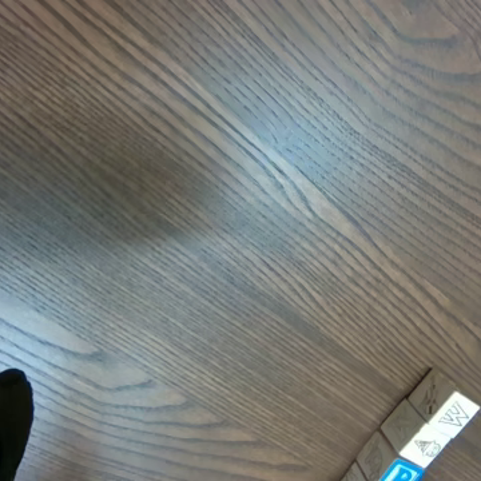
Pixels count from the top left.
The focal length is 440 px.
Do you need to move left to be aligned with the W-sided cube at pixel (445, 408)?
No

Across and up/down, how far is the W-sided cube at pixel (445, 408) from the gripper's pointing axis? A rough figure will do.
Right by 0.13 m and down by 0.16 m

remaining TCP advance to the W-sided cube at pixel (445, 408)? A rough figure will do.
Approximately 0.15 m

